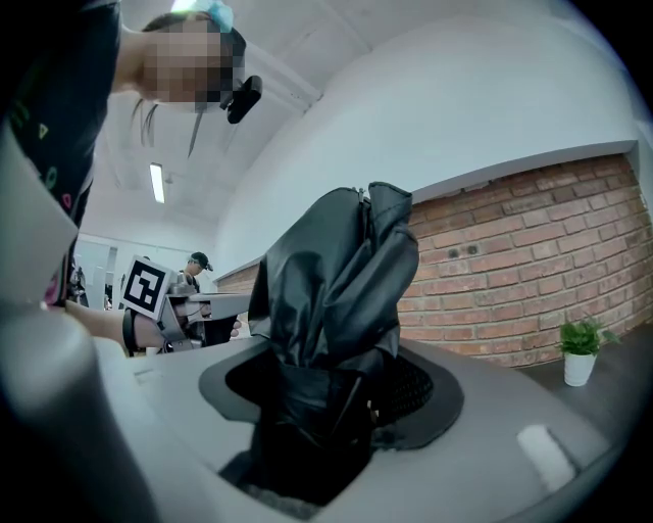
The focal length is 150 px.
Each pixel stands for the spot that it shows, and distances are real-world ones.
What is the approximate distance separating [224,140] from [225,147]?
0.13 m

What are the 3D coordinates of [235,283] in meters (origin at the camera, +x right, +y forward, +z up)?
(-1.428, 2.114, -0.395)

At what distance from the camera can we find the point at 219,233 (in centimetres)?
298.7

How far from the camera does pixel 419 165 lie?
450 mm

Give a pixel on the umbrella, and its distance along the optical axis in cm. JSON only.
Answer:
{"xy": [336, 286], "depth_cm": 7.3}

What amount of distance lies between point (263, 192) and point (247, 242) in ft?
1.80

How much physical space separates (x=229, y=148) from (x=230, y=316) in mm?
2592

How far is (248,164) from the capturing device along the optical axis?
6.775ft

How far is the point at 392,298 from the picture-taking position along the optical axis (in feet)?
0.24

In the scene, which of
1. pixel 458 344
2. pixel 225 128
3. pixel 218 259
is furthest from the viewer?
pixel 218 259

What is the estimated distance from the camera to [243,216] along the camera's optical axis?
5.858ft

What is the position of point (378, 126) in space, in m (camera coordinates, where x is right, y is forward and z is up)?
(0.233, 0.579, 0.623)

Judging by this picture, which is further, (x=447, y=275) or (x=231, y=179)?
(x=231, y=179)

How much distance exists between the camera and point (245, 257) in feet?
4.94

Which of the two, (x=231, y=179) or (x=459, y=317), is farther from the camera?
(x=231, y=179)

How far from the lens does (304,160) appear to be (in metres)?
0.96

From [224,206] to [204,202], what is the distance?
479 mm

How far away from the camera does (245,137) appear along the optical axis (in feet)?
5.22
